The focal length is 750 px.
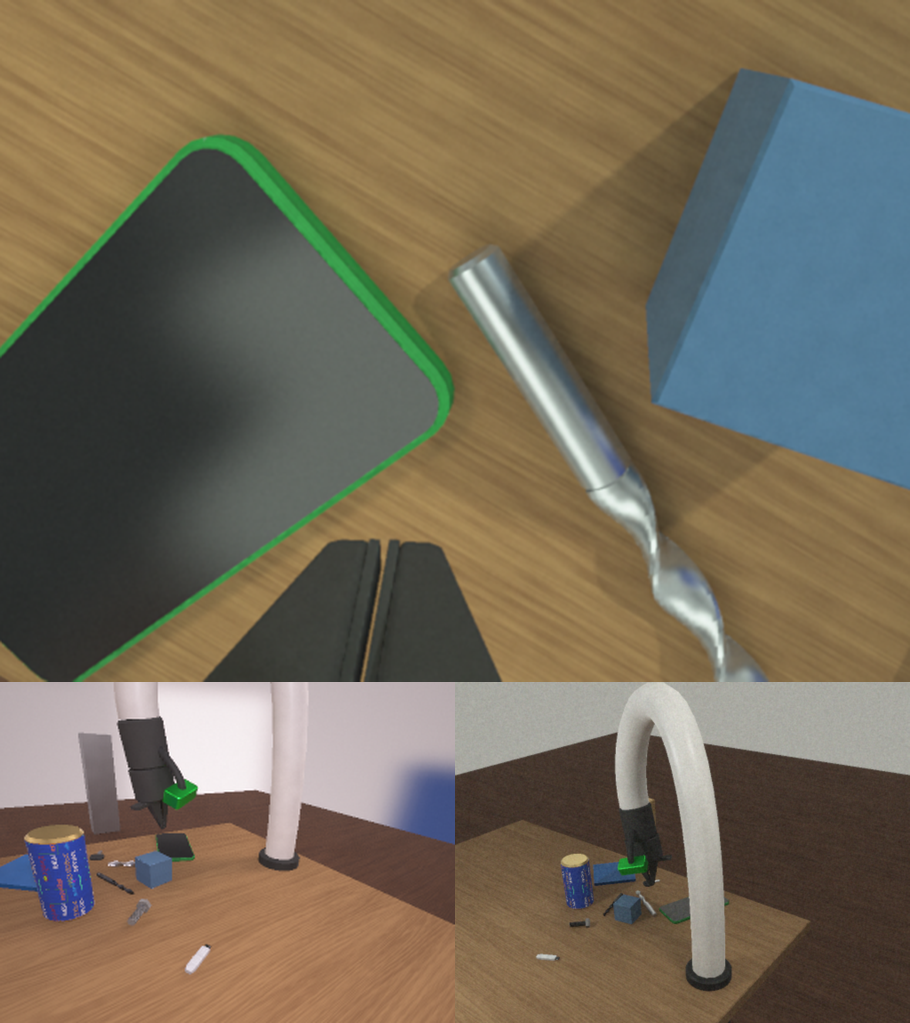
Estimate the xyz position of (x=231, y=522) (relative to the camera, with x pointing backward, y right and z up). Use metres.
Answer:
(-0.180, -0.053, -0.043)

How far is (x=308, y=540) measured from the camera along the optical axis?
0.188 metres

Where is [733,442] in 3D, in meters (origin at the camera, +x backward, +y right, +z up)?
(-0.155, 0.058, -0.021)

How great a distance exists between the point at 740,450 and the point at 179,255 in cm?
12.3

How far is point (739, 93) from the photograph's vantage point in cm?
12.2

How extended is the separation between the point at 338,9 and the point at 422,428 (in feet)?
0.276

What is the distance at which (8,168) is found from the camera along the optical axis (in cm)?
16.8

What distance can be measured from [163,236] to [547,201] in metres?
0.079

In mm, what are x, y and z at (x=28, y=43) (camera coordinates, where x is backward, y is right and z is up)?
(-156, -88, 62)

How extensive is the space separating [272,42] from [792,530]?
14.6 cm

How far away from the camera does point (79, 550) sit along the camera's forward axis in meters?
0.195

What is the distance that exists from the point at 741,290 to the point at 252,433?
113mm

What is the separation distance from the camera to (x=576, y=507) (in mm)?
168

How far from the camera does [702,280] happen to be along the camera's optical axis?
101 millimetres

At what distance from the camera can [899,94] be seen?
0.126 meters

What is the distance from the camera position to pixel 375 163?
150 mm

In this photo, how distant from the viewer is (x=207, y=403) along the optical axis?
0.169m
